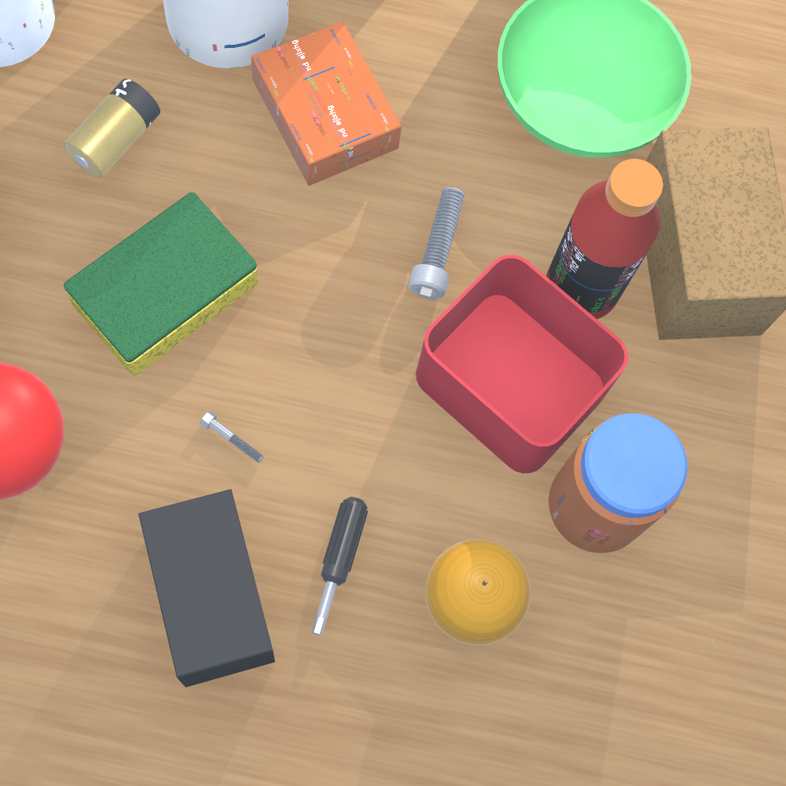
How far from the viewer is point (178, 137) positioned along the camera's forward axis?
0.885 meters

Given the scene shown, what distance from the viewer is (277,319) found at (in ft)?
2.782

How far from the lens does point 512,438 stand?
2.565 feet

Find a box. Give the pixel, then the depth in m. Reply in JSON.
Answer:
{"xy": [717, 234], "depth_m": 0.810}

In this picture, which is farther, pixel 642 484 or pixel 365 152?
pixel 365 152

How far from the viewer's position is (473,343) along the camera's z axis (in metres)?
0.848

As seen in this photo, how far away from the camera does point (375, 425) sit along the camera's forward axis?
0.830m

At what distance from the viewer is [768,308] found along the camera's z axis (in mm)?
818

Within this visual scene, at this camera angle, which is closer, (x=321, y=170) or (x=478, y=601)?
(x=478, y=601)

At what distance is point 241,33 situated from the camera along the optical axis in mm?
861

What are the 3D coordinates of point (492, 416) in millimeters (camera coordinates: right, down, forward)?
(60, 14, 778)

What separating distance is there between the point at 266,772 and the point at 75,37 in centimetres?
51.4

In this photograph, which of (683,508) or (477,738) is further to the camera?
(683,508)

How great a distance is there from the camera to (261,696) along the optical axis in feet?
2.534

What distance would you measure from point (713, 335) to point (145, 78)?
0.426m

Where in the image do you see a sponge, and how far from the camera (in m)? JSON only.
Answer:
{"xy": [162, 283], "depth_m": 0.817}

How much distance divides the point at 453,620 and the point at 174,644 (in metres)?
0.159

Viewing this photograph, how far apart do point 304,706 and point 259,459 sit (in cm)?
15.3

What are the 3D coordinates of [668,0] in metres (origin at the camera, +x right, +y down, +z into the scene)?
(0.201, -0.287, 0.946)
